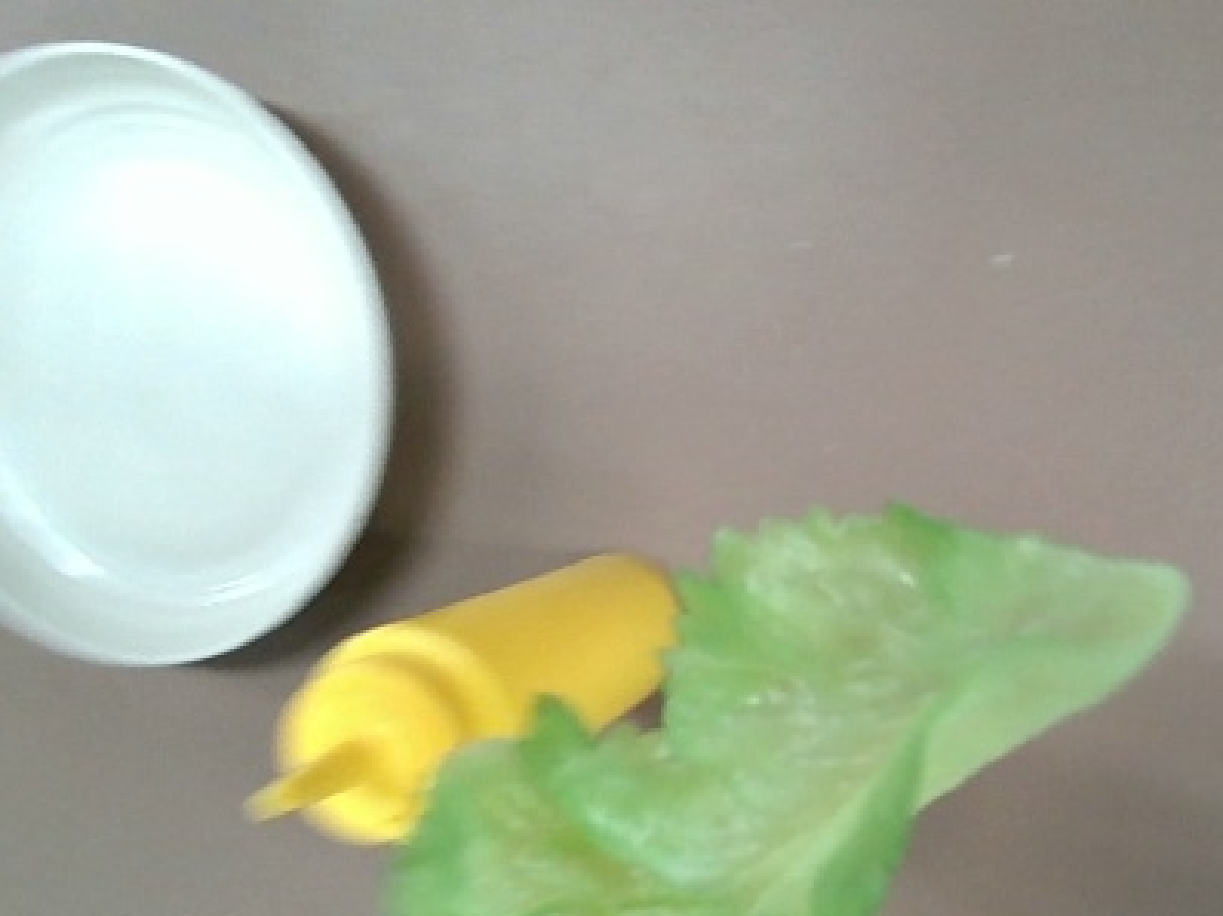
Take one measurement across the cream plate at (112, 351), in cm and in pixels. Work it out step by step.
True size: about 19.8 cm
Opposite edges: (118, 44), (118, 665)
Size in pixels = 665 - 44 = 621 px
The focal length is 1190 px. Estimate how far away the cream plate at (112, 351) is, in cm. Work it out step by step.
Depth = focal length * true size / size in pixels = 1190 * 19.8 / 621 = 37.9 cm
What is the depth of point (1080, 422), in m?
0.344
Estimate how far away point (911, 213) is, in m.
0.344
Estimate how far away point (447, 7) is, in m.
0.363
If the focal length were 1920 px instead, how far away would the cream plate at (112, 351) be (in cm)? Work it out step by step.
Depth = focal length * true size / size in pixels = 1920 * 19.8 / 621 = 61.2 cm
